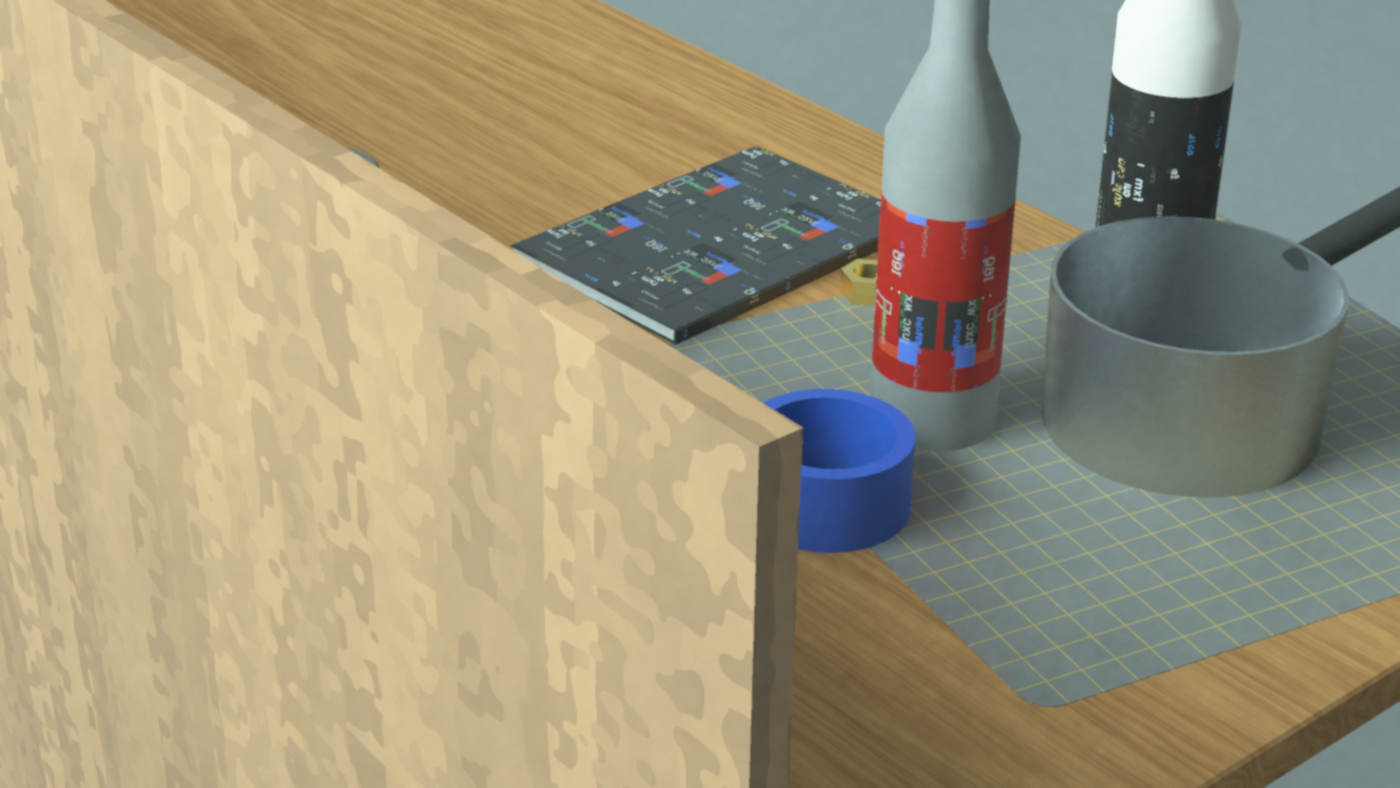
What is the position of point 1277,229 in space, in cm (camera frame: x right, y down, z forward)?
(73.9, -21.1, 306.3)

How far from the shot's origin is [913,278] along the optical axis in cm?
134.9

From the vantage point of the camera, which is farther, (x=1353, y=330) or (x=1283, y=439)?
(x=1353, y=330)

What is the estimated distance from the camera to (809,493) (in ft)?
4.235

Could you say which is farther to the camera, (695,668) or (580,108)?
(580,108)

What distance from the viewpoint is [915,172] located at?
131.7cm

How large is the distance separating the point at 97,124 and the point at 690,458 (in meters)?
0.453

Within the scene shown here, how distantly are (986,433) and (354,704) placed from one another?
1.463 feet

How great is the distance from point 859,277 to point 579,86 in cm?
39.8

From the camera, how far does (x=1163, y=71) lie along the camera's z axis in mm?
1469

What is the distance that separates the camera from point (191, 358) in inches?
45.79

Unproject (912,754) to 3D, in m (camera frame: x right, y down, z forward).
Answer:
(0.103, 0.175, 1.162)

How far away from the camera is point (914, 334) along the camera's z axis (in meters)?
1.365

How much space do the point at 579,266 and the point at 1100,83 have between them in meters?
2.034

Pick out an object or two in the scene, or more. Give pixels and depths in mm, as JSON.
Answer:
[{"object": "nut", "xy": [859, 282], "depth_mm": 1545}, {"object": "book", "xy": [711, 242], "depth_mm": 1605}]

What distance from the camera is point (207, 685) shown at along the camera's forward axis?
4.224 ft

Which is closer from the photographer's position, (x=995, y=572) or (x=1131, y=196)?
(x=995, y=572)

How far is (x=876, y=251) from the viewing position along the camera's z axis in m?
1.619
